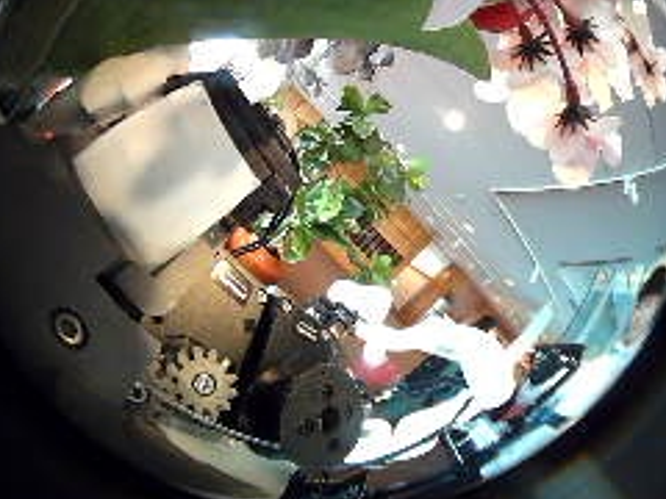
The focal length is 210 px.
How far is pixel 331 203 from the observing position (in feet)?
3.723

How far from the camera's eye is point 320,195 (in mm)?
1223

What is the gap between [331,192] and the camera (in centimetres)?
114.4

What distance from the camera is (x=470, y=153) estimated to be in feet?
7.170

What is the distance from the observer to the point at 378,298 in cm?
51.4

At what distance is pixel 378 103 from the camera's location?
1307 mm
